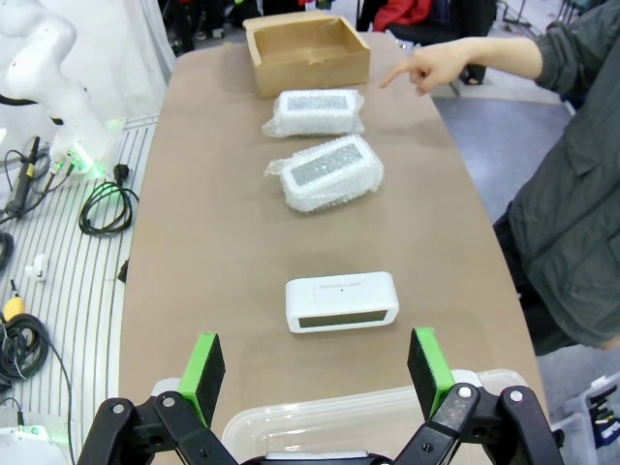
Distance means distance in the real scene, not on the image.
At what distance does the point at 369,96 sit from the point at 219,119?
12.61 inches

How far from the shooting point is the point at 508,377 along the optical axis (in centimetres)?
31.6

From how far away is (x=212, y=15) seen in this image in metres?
2.379

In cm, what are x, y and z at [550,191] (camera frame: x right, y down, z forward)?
(43.5, -8.9, 53.3)

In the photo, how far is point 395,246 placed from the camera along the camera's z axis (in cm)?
52.1

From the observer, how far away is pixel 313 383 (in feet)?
1.393

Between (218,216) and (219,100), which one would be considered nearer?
(218,216)

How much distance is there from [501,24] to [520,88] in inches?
49.76

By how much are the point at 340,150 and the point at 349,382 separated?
0.339m

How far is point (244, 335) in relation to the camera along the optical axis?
18.09 inches

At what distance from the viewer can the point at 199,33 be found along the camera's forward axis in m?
2.491

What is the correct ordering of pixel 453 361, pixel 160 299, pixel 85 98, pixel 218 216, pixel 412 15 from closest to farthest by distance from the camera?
pixel 453 361 < pixel 160 299 < pixel 218 216 < pixel 85 98 < pixel 412 15

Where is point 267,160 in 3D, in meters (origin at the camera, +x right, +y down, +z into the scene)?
(-0.077, -0.143, 0.619)

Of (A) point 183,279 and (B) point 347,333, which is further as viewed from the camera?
(A) point 183,279

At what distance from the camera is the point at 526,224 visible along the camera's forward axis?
1.988ft

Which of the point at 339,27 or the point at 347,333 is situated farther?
the point at 339,27

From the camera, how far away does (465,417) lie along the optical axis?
8.3cm

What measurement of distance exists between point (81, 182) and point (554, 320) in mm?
1172

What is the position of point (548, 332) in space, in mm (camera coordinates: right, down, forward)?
(526, 204, 639)

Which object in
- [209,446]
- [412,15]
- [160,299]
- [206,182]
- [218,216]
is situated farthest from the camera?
[412,15]

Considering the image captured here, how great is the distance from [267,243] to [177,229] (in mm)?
156

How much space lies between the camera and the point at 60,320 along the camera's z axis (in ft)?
1.994

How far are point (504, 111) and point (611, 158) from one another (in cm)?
203.9
